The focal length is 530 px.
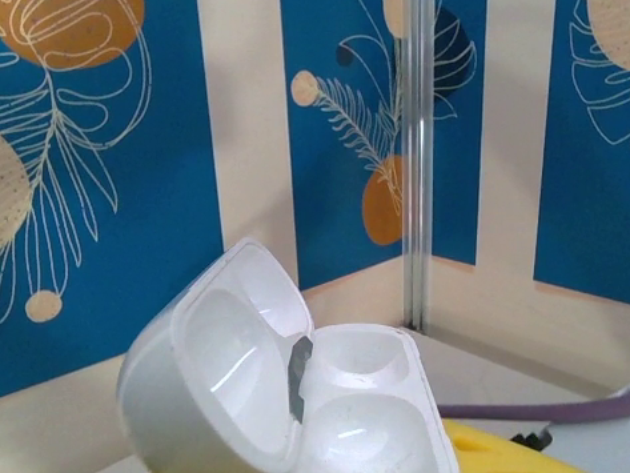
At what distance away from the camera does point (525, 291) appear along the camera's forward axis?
0.844m

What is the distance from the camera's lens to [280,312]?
9.2cm

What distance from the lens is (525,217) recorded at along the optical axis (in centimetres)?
82.0

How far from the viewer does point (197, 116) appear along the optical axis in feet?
2.218

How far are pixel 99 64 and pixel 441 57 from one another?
0.546 metres

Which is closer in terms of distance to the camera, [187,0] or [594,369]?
[187,0]

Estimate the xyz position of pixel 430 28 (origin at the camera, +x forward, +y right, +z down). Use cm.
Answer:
(88.4, 19.8, -35.3)

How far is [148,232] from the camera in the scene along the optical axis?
2.166 ft

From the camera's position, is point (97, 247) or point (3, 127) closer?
point (3, 127)

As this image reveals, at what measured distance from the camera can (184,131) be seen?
0.667 metres

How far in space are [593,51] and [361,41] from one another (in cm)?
34.2

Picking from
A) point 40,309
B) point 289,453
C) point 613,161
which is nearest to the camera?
point 289,453

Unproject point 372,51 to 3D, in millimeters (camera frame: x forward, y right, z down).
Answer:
(852, 94, -300)

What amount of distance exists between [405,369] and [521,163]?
806 millimetres

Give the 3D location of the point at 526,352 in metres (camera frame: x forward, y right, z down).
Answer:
(0.864, 0.363, 0.199)

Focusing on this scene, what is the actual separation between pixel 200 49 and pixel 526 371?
0.715 metres

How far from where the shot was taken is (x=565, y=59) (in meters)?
0.724

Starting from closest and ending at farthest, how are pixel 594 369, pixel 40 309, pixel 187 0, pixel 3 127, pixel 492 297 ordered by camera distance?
pixel 3 127 < pixel 40 309 < pixel 187 0 < pixel 594 369 < pixel 492 297

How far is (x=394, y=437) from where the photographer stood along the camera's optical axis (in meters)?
0.062

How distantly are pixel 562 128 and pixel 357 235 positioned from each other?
36.5 centimetres

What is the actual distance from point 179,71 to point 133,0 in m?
0.087

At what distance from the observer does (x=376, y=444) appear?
61 mm

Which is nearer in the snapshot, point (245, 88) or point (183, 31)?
point (183, 31)
